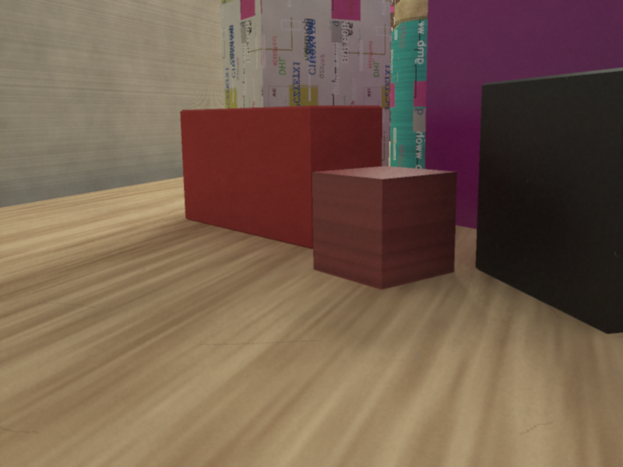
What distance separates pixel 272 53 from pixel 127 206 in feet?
0.45

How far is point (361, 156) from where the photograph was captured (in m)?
0.28

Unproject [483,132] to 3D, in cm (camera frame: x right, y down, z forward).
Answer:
(6.0, -3.5, 22.2)

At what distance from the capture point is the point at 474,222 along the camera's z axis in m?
0.32

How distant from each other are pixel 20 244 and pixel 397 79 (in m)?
0.28

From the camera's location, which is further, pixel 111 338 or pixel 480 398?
pixel 111 338

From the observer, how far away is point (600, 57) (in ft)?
0.82

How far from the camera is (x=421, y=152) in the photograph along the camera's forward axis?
450 millimetres

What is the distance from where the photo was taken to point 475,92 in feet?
1.00

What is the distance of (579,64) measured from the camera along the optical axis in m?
0.26

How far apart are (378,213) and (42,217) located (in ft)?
0.81

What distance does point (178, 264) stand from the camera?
248 mm

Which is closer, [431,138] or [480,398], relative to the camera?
[480,398]

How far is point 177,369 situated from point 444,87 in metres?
0.23

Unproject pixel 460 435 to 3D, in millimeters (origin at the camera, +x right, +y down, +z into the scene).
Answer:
(27, 36, 113)

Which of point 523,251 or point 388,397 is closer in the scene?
point 388,397

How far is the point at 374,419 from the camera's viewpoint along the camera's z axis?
12.0 centimetres

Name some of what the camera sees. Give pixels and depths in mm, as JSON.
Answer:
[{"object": "block", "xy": [271, 163], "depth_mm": 286}]
